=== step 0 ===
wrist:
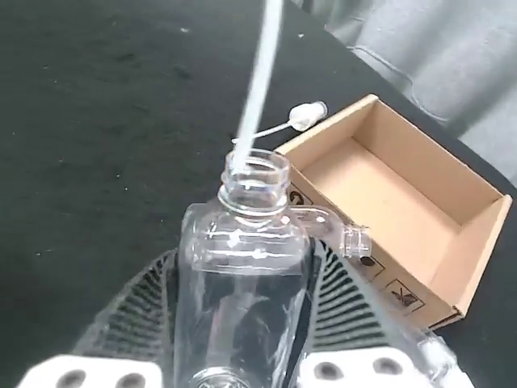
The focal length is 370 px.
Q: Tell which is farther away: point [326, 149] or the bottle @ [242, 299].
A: Point [326, 149]
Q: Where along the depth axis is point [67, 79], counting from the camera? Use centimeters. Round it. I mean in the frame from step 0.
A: 29 centimeters
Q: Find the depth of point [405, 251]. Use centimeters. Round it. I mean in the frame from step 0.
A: 30 centimeters
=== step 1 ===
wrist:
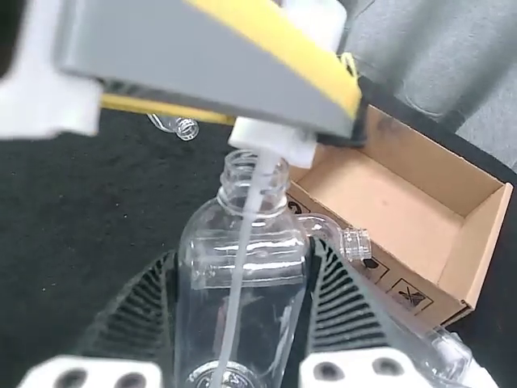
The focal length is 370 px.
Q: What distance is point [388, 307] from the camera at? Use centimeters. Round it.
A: 22 centimeters
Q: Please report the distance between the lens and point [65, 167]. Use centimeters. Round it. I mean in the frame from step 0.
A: 24 centimeters
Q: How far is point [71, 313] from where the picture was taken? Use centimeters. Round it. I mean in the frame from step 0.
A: 20 centimeters
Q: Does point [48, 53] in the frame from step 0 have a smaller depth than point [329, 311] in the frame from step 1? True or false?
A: False
